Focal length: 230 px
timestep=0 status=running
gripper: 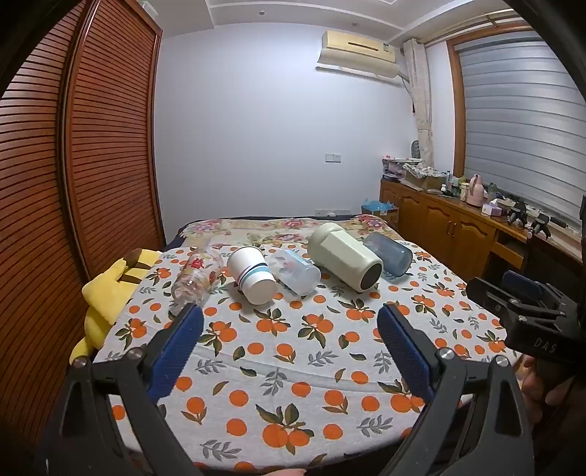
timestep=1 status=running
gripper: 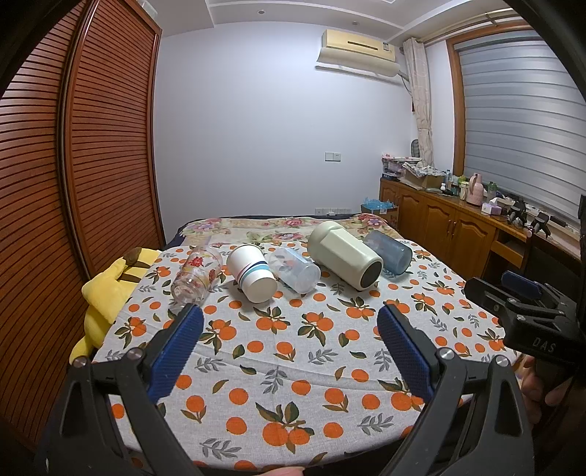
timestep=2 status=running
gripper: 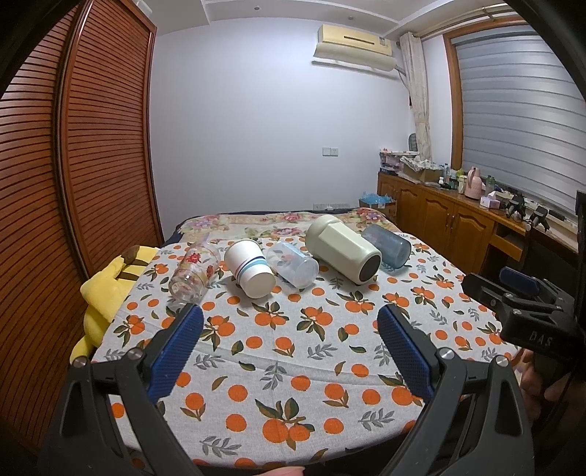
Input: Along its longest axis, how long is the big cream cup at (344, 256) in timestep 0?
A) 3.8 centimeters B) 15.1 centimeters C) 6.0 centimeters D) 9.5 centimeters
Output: B)
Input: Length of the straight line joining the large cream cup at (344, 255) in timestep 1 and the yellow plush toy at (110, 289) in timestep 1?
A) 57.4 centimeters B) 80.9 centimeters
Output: A)
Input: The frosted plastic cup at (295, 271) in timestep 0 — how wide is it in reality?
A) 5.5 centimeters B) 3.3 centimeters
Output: A)
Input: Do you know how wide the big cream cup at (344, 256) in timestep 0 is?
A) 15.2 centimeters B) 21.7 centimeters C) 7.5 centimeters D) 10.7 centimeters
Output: C)
